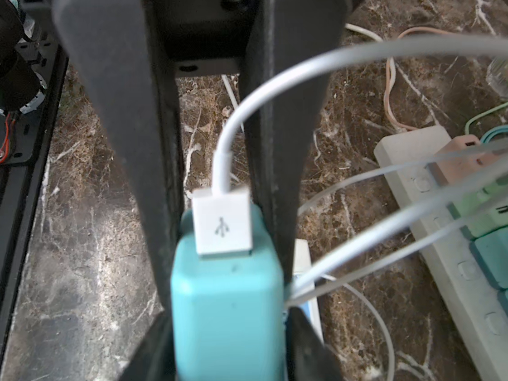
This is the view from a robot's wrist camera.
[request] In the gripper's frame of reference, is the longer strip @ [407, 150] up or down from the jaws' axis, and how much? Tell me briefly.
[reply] It's 2.5 in down in the gripper's frame.
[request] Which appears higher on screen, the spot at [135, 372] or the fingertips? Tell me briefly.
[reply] In the picture, the fingertips appear higher than the spot at [135, 372].
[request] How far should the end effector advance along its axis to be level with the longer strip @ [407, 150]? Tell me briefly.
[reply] 9.7 in or so.
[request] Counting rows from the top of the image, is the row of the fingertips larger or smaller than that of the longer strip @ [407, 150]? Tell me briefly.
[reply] The row number is larger for the fingertips.
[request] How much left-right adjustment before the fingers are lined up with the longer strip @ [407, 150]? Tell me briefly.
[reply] I'd say 7.8 in to the right.
